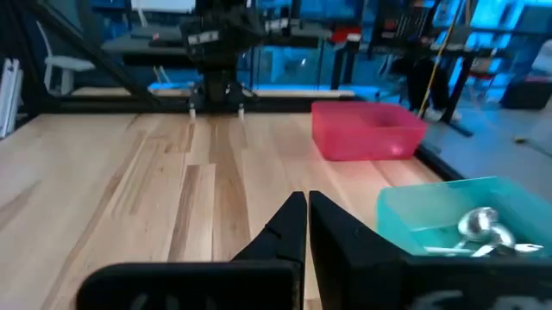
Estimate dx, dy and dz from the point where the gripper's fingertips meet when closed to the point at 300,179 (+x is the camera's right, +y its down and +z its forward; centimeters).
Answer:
(1.9, 1.9, 32.4)

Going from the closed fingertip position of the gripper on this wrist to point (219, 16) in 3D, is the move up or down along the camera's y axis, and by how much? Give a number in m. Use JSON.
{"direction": "up", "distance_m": 0.229}

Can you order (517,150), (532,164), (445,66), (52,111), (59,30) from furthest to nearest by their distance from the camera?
(445,66)
(517,150)
(532,164)
(52,111)
(59,30)

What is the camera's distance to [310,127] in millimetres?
613

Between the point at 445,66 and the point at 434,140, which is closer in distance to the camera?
the point at 434,140

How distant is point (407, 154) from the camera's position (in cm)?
50.0

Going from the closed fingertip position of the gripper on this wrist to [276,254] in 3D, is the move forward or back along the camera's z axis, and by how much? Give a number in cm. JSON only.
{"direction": "back", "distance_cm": 4.9}

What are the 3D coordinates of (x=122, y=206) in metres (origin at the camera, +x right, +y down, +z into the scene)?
(-0.201, 0.065, 0.352)

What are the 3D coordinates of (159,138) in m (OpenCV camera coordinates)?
(-0.226, -0.031, 0.515)

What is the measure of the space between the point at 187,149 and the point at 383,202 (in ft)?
1.108

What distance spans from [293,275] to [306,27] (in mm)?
1129

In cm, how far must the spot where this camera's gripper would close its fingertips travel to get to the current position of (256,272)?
7.6

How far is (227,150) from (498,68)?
4337 mm

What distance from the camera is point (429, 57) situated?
2.282m

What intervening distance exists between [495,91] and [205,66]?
4.270 m

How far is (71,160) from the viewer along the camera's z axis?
0.432 metres

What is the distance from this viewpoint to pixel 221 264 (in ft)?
0.116

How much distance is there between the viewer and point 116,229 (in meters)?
0.317

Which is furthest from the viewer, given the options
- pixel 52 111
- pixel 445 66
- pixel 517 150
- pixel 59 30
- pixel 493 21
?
pixel 493 21

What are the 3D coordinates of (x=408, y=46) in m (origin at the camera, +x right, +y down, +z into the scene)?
(1.000, -0.858, 2.188)

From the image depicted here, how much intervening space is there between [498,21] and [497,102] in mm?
1074

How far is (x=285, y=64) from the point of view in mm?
3393

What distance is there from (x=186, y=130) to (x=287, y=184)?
255mm

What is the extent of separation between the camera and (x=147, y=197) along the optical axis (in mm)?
369

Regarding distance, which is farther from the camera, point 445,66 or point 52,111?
point 445,66

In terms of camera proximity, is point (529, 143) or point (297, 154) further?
point (529, 143)

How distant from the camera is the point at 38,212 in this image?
331 millimetres
